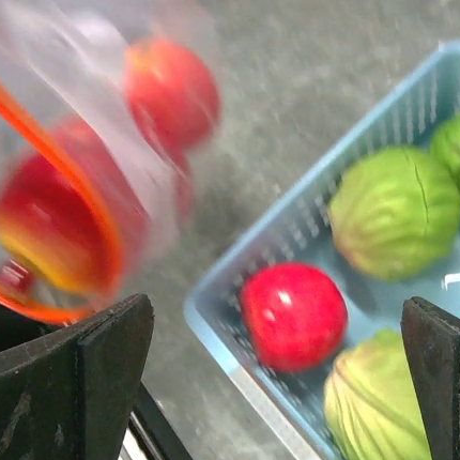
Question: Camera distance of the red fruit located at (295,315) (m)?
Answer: 0.280

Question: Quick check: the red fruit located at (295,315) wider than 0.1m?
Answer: no

